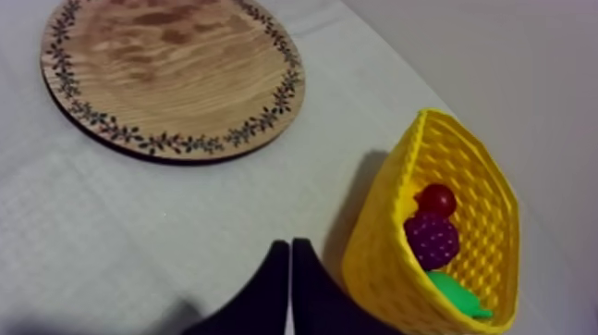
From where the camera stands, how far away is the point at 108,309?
215 millimetres

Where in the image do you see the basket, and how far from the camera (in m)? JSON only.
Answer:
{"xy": [382, 263], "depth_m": 0.262}

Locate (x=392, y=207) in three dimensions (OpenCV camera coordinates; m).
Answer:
(0.068, 0.029, 0.255)

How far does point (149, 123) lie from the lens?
0.30m

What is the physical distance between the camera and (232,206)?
1.009ft

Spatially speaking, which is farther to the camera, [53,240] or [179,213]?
[179,213]

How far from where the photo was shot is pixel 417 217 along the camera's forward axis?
1.189ft

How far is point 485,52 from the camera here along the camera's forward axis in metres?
0.54

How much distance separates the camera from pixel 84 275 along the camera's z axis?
218 millimetres

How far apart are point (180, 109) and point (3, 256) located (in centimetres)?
20.9

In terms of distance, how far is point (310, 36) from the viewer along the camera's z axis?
50.0cm

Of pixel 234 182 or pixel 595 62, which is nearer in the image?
pixel 234 182

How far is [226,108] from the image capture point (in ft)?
1.16

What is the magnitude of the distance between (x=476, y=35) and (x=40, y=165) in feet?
2.10

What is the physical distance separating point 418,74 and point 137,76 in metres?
0.48

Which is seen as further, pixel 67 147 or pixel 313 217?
pixel 313 217

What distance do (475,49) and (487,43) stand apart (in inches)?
1.01

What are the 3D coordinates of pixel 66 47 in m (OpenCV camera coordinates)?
(-0.234, -0.120, 0.290)
